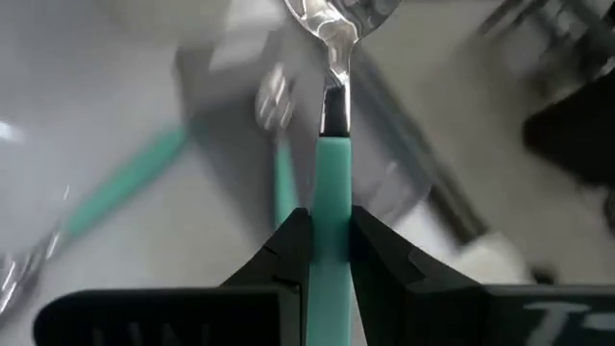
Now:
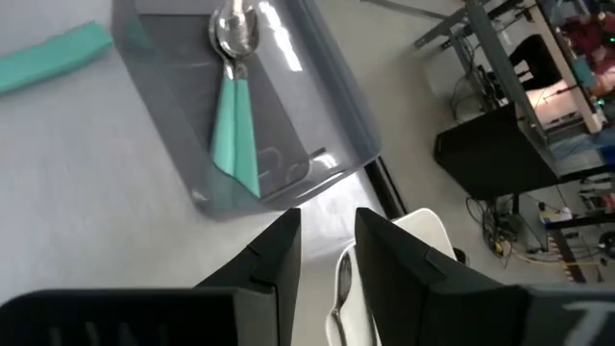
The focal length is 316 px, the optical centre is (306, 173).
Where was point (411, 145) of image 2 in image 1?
[495, 139]
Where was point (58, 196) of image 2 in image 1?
[160, 276]
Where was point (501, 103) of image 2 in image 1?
[602, 71]
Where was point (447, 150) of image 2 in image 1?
[540, 137]
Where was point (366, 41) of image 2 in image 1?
[424, 41]
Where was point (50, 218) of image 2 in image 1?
hidden
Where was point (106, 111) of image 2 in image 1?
[185, 200]
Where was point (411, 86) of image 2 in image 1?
[484, 75]
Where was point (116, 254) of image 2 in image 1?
hidden
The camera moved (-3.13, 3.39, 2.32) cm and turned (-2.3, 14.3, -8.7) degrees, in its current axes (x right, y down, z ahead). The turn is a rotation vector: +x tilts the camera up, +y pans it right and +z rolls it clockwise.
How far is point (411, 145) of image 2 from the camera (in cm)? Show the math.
Same point in image 1: (495, 139)
Lens distortion: small
With the camera's turn undone = (495, 139) rotated by (2.3, -14.3, 8.7) degrees = (404, 151)
Disparity in x = 404 - 411 = -7 px, too small to triangulate
Depth ~ 211.1 cm
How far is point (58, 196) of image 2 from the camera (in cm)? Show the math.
Same point in image 1: (160, 276)
Lens distortion: small
With the camera's turn undone = (160, 276) rotated by (2.3, -14.3, 8.7) degrees = (36, 245)
Disparity in y = 245 - 196 = 49 px
Pixels from centre = 245 - 173 = 72 px
Depth = (focal length * move down - pixels from centre * move ahead) / disparity = (316 * 3.39 - 72 * 2.32) / 49 = (1071.24 - 167.04) / 49 = 904.2 / 49 = 18.5 cm
